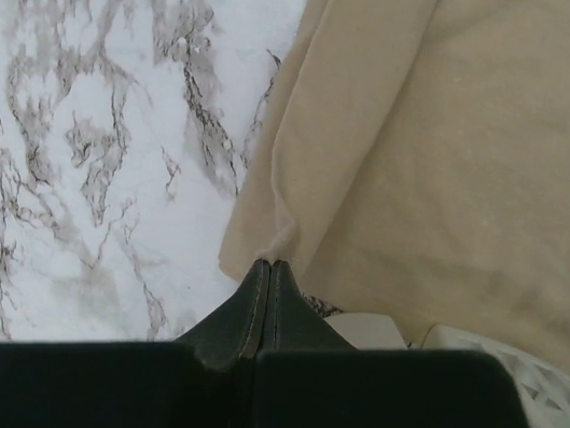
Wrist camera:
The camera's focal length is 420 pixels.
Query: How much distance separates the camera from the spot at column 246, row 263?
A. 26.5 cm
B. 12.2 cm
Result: A
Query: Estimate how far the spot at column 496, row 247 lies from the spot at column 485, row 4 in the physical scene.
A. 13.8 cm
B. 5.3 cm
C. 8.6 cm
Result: A
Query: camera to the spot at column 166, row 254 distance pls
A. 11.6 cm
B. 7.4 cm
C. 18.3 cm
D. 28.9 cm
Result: D
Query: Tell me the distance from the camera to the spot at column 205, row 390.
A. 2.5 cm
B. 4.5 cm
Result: B
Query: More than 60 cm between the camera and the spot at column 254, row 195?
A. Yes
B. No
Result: B
